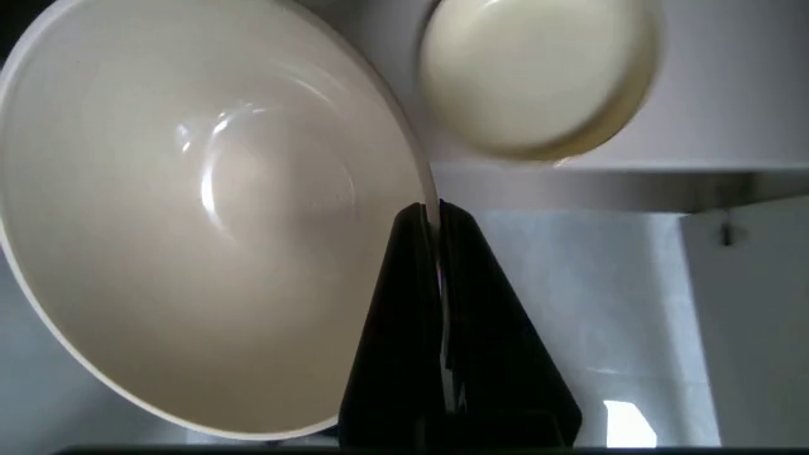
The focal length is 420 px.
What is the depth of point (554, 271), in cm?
65.5
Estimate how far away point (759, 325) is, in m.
0.359
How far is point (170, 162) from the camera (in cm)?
17.7
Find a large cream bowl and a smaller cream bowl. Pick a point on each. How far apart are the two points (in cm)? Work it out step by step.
Large cream bowl: at (207, 216), depth ≈ 18.8 cm
Smaller cream bowl: at (537, 76), depth ≈ 29.3 cm
Offset in the image plane ≈ 21.1 cm
Depth offset = 29.3 − 18.8 = 10.5 cm
Total distance = √(offset in the image plane² + depth offset²) = √(21.1² + 10.5²) = 23.6 cm
